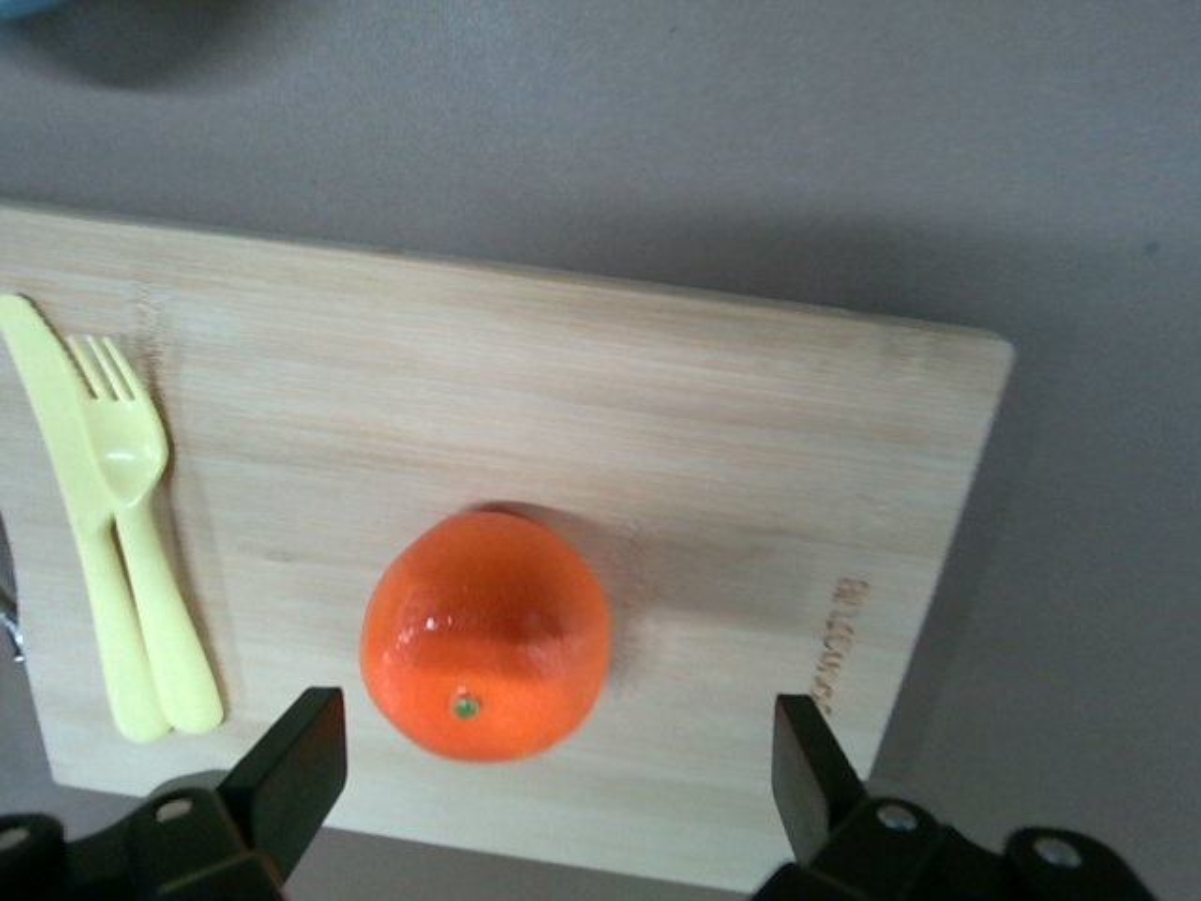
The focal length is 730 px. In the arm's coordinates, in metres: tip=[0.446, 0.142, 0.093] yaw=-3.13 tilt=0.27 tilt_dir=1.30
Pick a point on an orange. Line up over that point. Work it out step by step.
Orange: pixel (485, 624)
Where the gripper would land: (582, 620)
Offset right in the image ~ -0.025 m
Offset up in the image ~ 0.005 m
Image right, in the arm's axes = (cos(yaw), sin(yaw)) = (cos(-3.13), sin(-3.13)) = (-1.000, -0.012)
Image up, in the arm's axes = (-sin(yaw), cos(yaw)) = (0.012, -1.000)
Move = offset right * image right + offset up * image up = -0.025 * (-1.000, -0.012) + 0.005 * (0.012, -1.000) = (0.025, -0.005) m
Goal = tip + move = (0.446, 0.142) + (0.025, -0.005) = (0.471, 0.137) m
Length of the move = sqrt(0.025**2 + (-0.005)**2) = 0.025 m
Lined up to begin with (within 0.02 m)? 0.025 >= 0.02, so no
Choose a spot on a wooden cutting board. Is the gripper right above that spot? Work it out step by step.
Wooden cutting board: pixel (757, 464)
Where the gripper would land: (582, 620)
Offset right in the image ~ 0.052 m
Offset up in the image ~ 0.033 m
Image right, in the arm's axes = (cos(yaw), sin(yaw)) = (cos(-3.13), sin(-3.13)) = (-1.000, -0.012)
Image up, in the arm's axes = (-sin(yaw), cos(yaw)) = (0.012, -1.000)
Move = offset right * image right + offset up * image up = 0.052 * (-1.000, -0.012) + 0.033 * (0.012, -1.000) = (-0.052, -0.034) m
Goal = tip + move = (0.446, 0.142) + (-0.052, -0.034) = (0.394, 0.108) m
Length of the move = sqrt((-0.052)**2 + (-0.034)**2) = 0.062 m
Lined up (within 0.02 m)? 0.062 >= 0.02, so no
